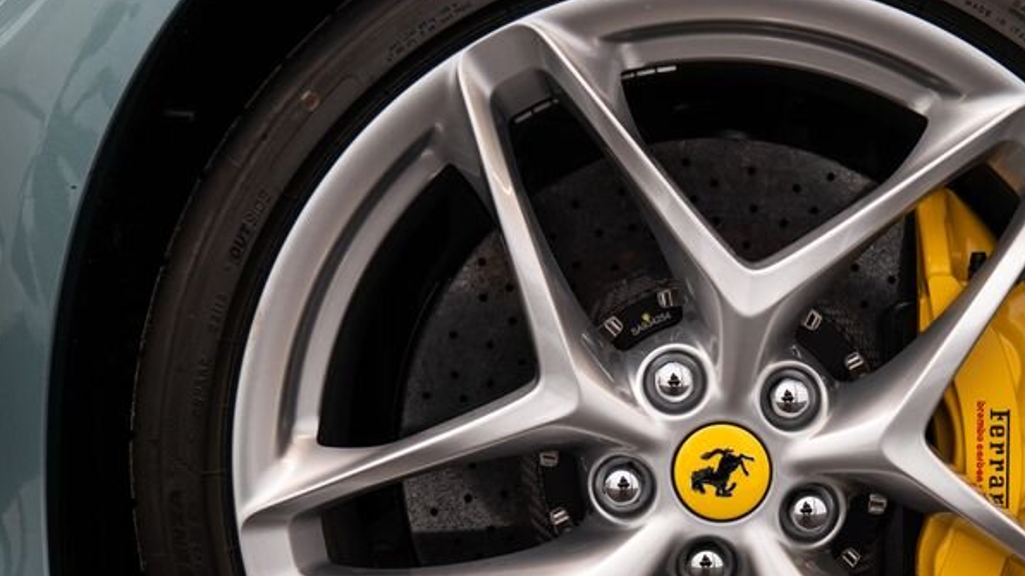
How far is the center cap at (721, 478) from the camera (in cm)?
86.8
